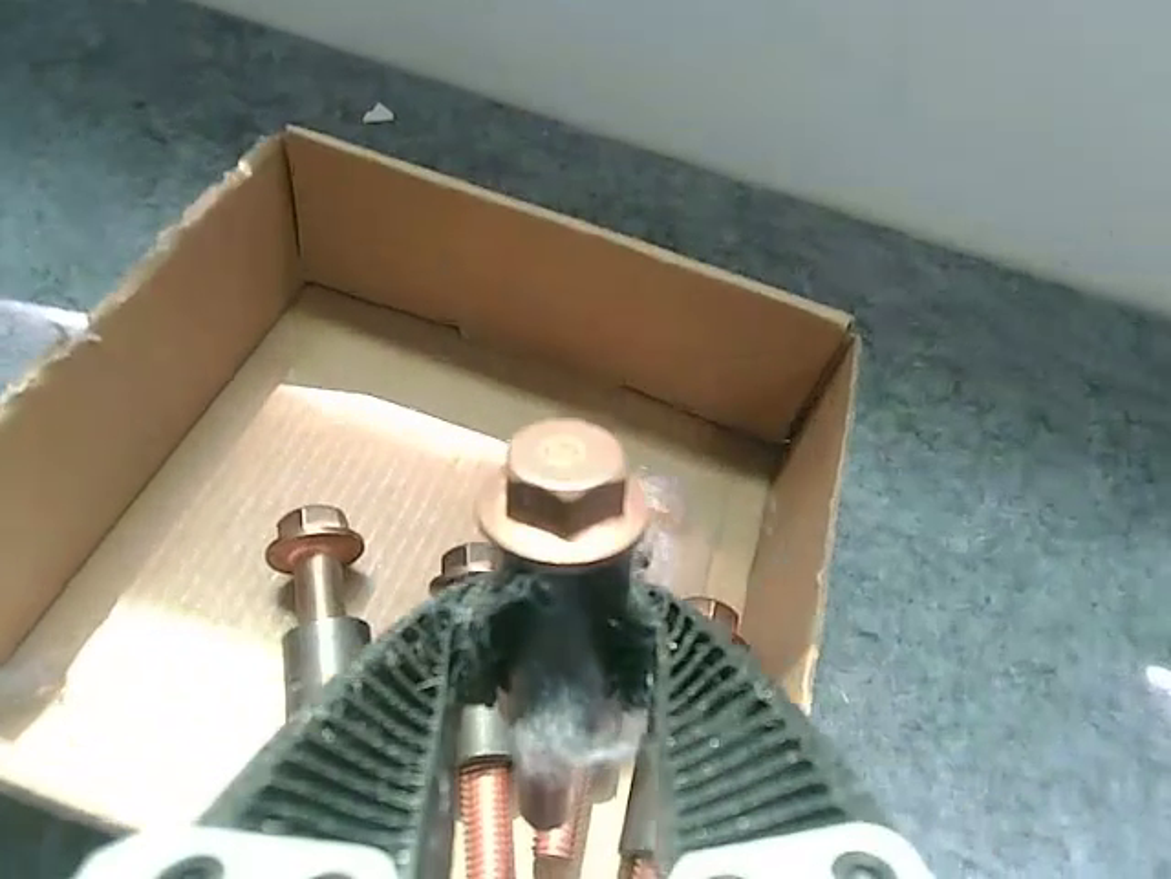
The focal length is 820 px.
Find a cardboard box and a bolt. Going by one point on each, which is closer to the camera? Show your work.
Cardboard box: pixel (343, 330), depth ~ 23.7 cm
Bolt: pixel (315, 548), depth ~ 18.2 cm
Depths: 18.2 < 23.7
Answer: bolt
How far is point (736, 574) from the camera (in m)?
0.214
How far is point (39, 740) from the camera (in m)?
0.164
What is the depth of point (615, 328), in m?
0.226
